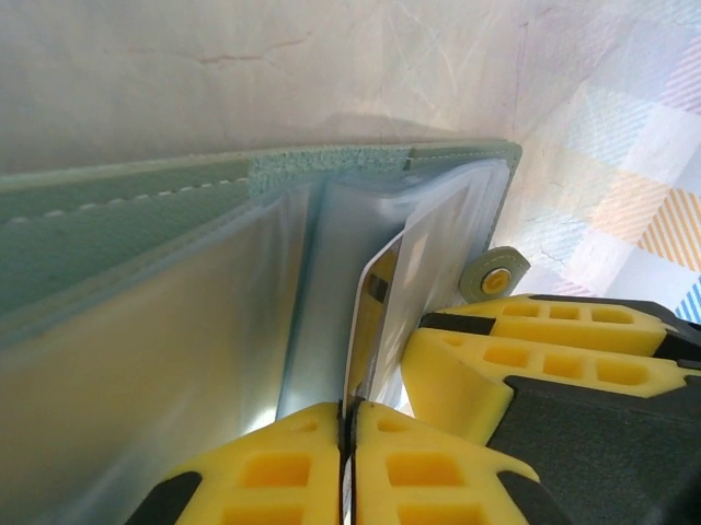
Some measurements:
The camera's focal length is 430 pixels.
What depth would a depth sensor at the camera report for point (561, 139)? [cm] Format: JSON
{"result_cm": 16.1}
Point (510, 183) or point (234, 214): which one is farther away from the camera? Format: JSON
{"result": "point (510, 183)"}
Checking: how far is point (633, 489) from point (561, 139)? [cm] Format: JSON
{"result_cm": 12.3}
How far is point (613, 223) from me, looking through this camera? [cm] Format: JSON
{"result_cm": 33.7}
i need the depth for point (633, 489)
[cm] Format: JSON
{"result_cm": 8.2}
